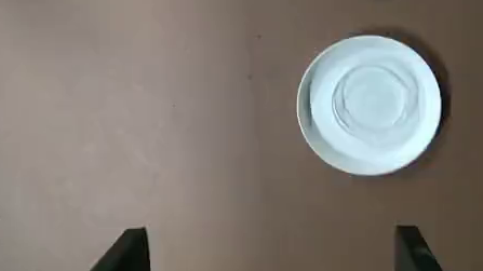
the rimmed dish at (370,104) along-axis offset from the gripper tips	40 centimetres.
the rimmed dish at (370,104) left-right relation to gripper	Right.
